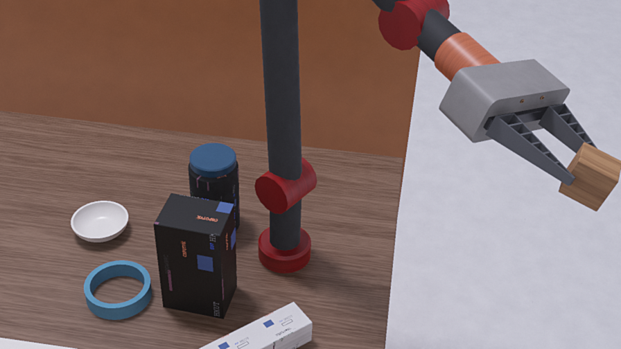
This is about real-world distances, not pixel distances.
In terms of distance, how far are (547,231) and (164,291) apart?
69.60 inches

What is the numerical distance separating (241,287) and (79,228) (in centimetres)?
27.8

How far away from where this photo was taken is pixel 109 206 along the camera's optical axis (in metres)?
1.276

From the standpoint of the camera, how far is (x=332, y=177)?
4.532 feet

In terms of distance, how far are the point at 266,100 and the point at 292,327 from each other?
302mm

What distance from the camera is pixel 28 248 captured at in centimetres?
122.2

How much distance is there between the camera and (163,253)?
3.512ft

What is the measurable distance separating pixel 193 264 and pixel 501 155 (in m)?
2.031

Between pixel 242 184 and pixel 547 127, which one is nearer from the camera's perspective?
pixel 547 127

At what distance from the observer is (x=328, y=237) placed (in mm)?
1264

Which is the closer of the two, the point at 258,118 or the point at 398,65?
the point at 398,65

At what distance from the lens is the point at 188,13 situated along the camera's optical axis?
5.027ft

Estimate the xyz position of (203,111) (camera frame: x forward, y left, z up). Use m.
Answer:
(1.669, 0.221, 0.131)

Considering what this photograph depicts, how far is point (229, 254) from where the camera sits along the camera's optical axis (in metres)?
1.098

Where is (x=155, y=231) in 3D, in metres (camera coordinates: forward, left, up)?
(1.048, 0.201, -0.074)

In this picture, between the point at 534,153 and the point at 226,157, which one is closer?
the point at 534,153

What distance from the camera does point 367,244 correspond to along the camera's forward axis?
1255 millimetres
